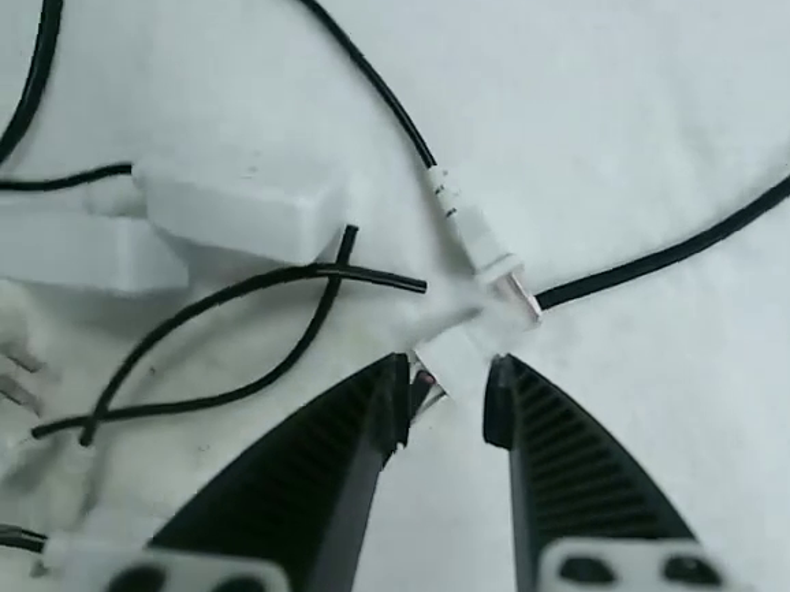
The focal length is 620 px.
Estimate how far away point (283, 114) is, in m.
0.187
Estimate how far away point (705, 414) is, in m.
0.181
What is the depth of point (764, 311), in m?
0.175
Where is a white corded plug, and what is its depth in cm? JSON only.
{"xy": [496, 265], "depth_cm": 18.1}
